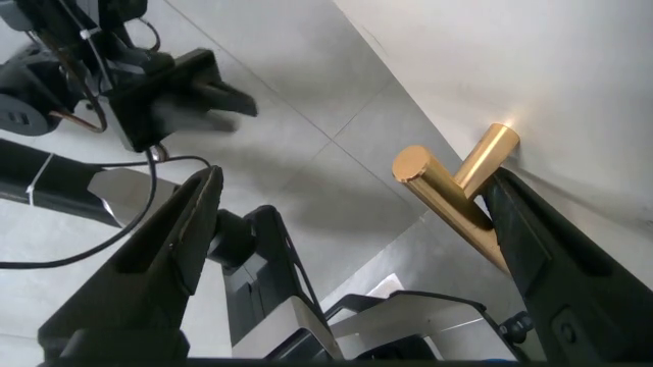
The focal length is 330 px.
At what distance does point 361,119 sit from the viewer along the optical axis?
656 mm

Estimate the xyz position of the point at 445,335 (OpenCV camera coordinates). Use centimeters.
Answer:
(18.6, 23.6, 50.7)

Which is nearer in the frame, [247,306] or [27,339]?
[247,306]

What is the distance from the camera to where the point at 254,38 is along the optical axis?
51.7cm

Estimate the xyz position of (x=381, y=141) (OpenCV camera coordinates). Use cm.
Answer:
(11.9, -8.8, 70.1)

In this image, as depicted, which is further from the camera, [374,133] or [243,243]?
[374,133]

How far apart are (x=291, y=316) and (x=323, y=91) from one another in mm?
383

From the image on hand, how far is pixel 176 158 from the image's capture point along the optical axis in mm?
584

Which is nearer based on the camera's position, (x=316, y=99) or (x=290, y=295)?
(x=290, y=295)

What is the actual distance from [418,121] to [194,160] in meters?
0.456

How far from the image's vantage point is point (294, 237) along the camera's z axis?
31.85 inches

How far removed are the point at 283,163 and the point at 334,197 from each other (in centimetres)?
15.7

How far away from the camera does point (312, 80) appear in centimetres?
58.1

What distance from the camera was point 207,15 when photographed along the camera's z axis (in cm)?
48.3

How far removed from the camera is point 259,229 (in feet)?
1.785

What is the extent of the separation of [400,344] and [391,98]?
441mm

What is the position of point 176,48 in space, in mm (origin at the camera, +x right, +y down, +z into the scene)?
(-225, -204, 499)

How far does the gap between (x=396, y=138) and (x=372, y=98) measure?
115mm

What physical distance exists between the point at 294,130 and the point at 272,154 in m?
0.064

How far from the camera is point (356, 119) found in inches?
25.71

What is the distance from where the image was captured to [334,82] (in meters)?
0.594
